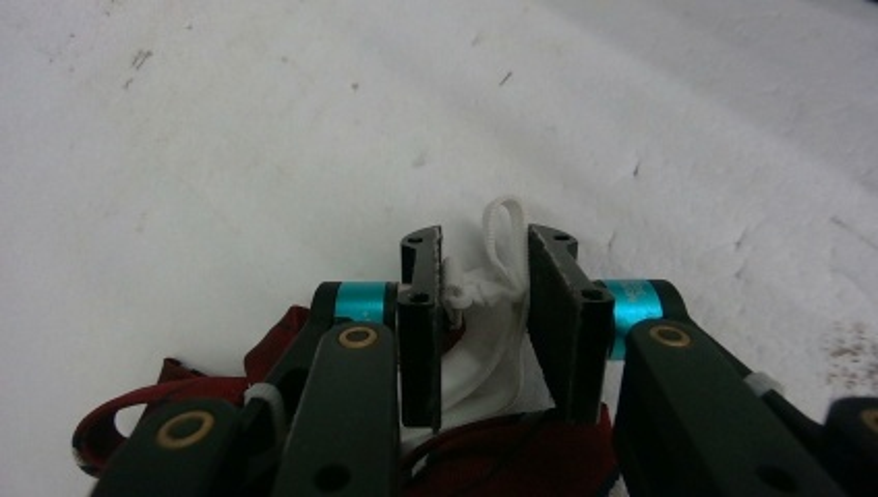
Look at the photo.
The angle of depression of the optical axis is 74 deg.
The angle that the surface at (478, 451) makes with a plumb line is 82 deg.
